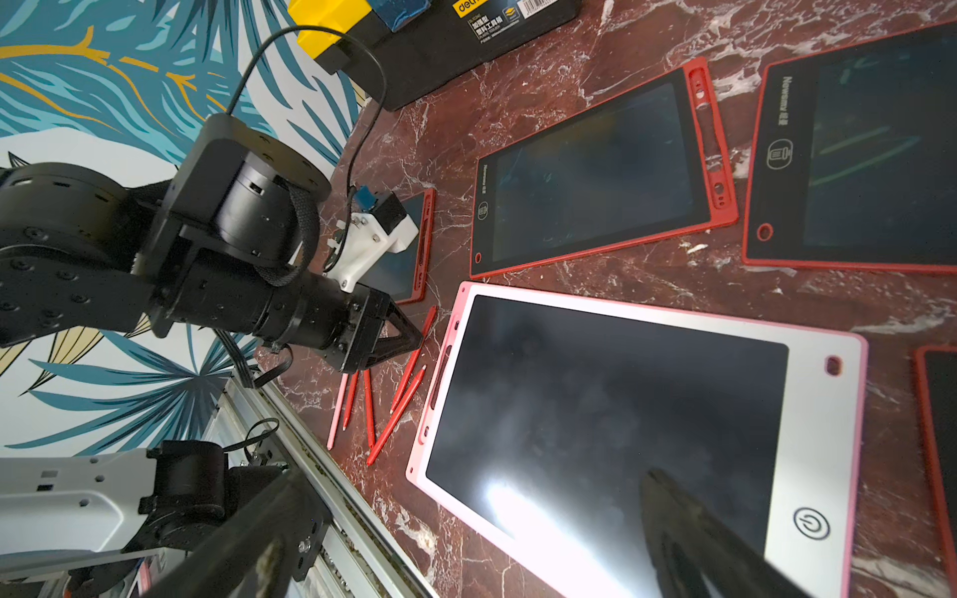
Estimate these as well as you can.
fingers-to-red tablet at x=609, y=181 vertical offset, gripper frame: 3.9 centimetres up
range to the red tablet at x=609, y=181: 29.0 centimetres
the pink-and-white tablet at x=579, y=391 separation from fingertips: 17.8 centimetres
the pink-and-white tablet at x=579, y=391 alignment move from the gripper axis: 8.1 centimetres right, then 8.6 centimetres down
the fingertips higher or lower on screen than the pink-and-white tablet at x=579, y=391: lower
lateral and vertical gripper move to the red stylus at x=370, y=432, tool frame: 11.2 centimetres left, then 20.4 centimetres down
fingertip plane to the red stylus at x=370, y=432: 20.4 centimetres
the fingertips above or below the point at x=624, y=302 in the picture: below
